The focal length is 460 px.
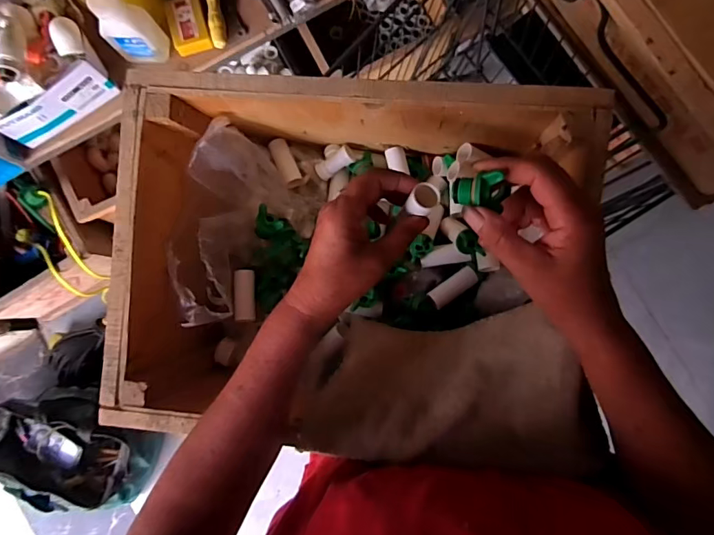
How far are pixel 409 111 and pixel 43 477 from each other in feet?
4.75

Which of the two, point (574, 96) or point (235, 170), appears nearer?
point (574, 96)

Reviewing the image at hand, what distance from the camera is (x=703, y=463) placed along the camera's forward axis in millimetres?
294

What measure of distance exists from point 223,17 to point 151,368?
2.329 ft

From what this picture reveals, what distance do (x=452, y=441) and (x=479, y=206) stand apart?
18.6cm

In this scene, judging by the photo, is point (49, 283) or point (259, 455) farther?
point (49, 283)

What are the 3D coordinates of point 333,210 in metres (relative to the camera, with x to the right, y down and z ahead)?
(-0.016, -0.043, 0.342)

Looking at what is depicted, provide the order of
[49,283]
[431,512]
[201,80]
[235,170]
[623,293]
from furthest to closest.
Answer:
[623,293] → [49,283] → [235,170] → [201,80] → [431,512]

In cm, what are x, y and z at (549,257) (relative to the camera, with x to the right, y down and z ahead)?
(12.8, -0.6, 29.6)

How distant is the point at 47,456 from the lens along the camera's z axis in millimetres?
1274

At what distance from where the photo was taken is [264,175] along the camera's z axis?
55.8cm

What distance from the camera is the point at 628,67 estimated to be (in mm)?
465

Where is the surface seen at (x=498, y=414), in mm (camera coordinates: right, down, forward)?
(115, 118, 365)

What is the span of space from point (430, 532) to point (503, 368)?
15.2cm

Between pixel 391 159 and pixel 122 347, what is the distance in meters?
0.34

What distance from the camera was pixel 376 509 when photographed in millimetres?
290

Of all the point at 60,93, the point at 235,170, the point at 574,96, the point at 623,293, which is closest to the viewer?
the point at 574,96

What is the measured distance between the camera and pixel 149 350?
0.44 metres

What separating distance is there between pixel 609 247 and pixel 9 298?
1610 mm

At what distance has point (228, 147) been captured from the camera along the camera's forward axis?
46.7 centimetres

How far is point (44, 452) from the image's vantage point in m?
1.27

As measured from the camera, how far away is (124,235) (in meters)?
0.41

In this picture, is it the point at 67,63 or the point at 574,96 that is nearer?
the point at 574,96
